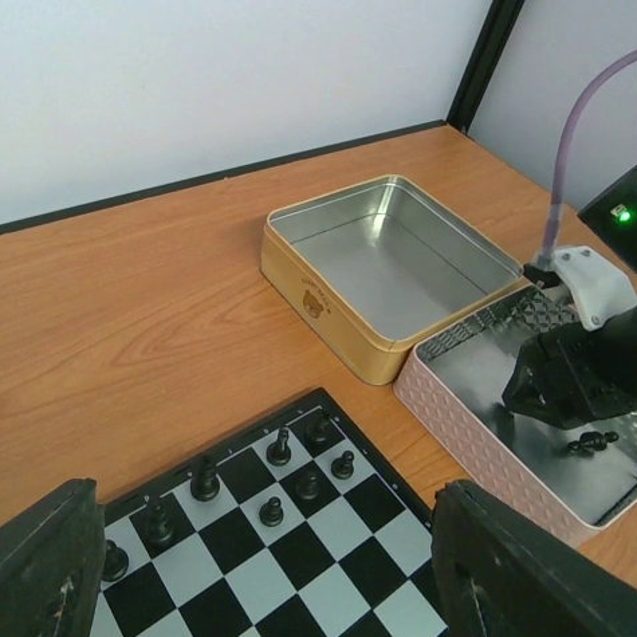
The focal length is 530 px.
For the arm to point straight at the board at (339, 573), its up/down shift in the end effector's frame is 20 centimetres down.
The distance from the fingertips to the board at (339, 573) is 26 centimetres.
